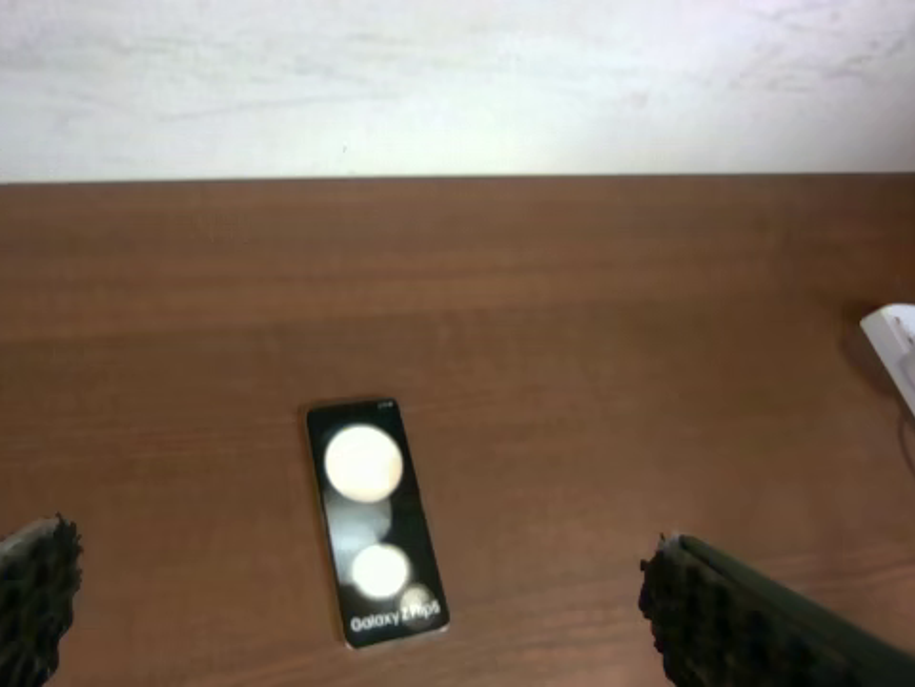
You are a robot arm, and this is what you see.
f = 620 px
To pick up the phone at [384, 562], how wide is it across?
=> 6.8 cm
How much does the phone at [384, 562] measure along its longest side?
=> 16.2 cm
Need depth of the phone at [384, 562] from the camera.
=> 41.4 cm
